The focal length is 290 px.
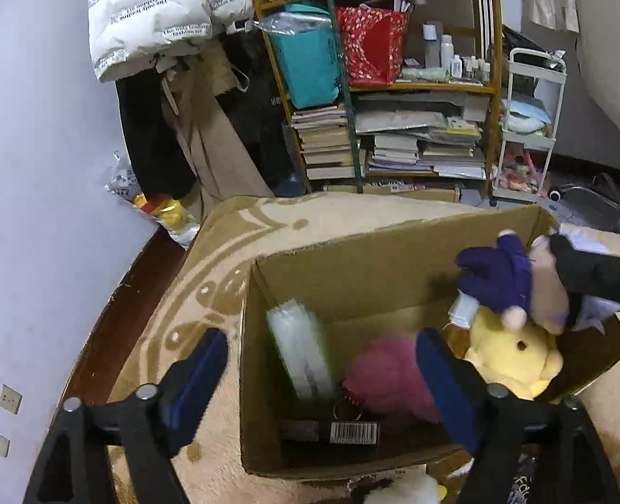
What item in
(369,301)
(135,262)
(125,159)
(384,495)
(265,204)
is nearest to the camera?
(384,495)

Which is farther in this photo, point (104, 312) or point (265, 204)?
point (104, 312)

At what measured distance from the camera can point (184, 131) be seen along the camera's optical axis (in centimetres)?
81.1

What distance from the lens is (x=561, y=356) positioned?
10.9 cm

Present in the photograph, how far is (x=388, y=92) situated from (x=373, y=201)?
1.963 feet

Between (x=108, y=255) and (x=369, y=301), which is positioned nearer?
(x=369, y=301)

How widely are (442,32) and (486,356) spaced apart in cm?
98.4

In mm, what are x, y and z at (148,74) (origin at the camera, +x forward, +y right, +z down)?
(620, -471, -510)

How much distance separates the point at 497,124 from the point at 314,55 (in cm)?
60.6

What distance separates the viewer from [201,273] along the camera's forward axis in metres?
0.40

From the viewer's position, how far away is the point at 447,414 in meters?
0.07

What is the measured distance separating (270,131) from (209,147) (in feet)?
0.82

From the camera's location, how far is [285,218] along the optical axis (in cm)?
43.1

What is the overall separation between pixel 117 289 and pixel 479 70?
1.52 meters

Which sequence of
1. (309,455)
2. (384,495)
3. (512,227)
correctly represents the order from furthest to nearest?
(512,227), (309,455), (384,495)

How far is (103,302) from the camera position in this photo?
2.957 ft

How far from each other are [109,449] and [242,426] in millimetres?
284

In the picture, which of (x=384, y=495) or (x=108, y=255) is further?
(x=108, y=255)

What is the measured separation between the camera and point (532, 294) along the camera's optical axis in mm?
115

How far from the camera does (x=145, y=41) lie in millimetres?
411

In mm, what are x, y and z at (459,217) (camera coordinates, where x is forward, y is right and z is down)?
(190, 108, -25)

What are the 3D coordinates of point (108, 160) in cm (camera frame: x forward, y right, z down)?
(83.1, -73.7, -33.3)

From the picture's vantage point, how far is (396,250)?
209mm
